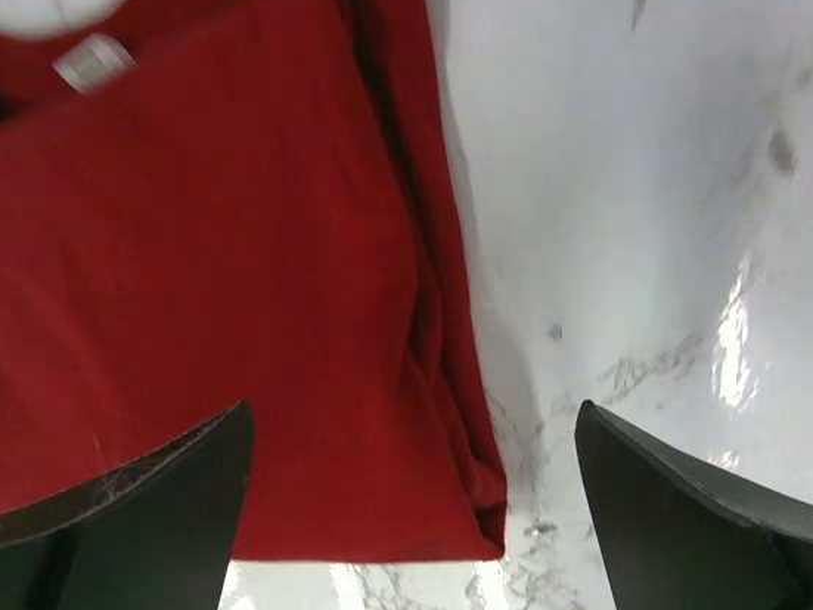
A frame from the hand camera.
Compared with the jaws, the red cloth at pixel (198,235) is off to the left.
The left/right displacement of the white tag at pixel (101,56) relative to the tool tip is 0.109 meters left.
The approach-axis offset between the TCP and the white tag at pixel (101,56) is 0.124 meters.
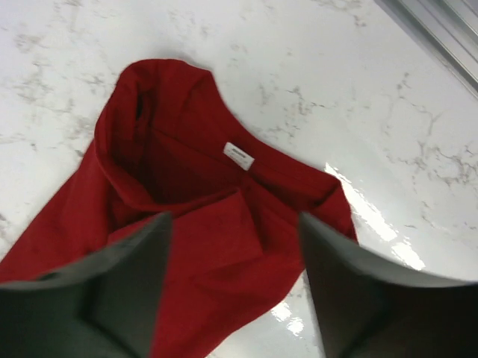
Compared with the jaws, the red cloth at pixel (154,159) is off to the left.
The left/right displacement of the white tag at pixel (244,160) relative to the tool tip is 0.009 meters right.
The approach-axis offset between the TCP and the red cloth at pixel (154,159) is 0.109 meters.
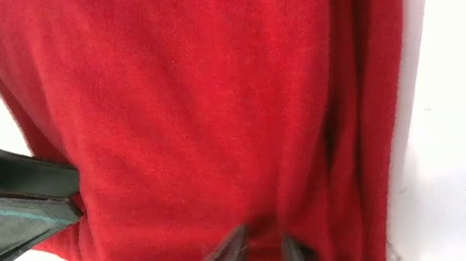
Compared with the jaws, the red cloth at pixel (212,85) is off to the left.
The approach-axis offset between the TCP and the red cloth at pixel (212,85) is 0.030 meters.
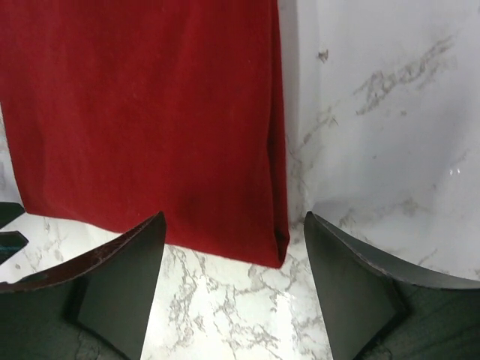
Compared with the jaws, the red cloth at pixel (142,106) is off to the left.
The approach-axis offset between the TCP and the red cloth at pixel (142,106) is 0.060 meters.
